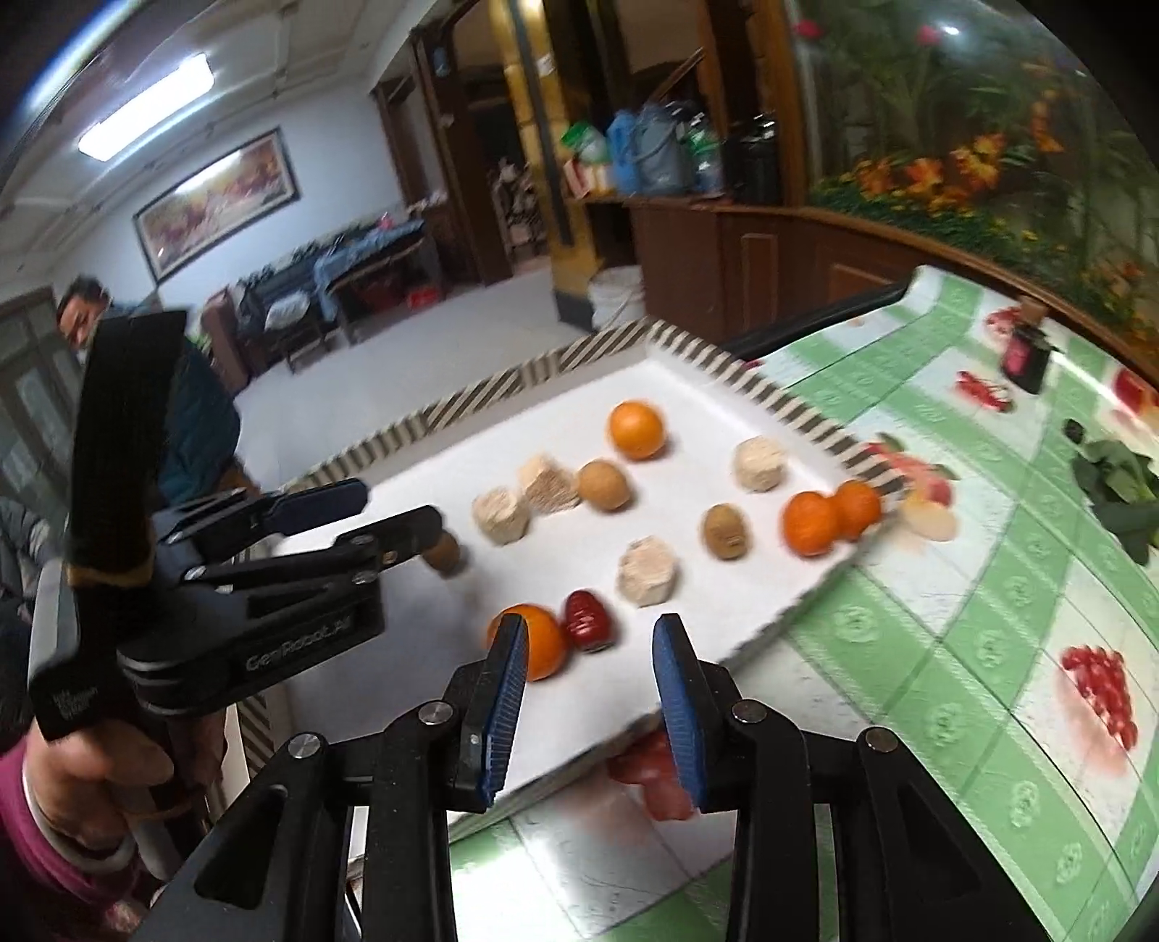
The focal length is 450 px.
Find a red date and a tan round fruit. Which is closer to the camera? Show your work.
Red date: pixel (591, 622), depth ≈ 18.0 cm
Tan round fruit: pixel (603, 484), depth ≈ 22.9 cm
Comparison: 18.0 < 22.9
Closer to the camera: red date
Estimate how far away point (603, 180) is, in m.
1.445
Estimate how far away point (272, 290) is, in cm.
333.8
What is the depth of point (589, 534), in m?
0.234
